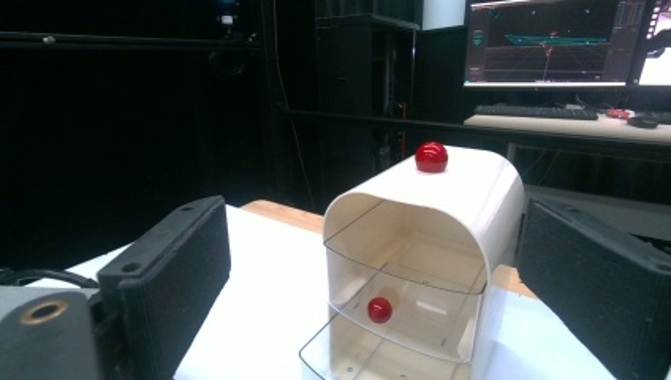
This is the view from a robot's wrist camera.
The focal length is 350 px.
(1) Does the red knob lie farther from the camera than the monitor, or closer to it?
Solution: closer
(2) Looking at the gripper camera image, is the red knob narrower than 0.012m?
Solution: No.
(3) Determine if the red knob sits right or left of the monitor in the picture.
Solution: left
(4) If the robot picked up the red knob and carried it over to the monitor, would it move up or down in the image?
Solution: up
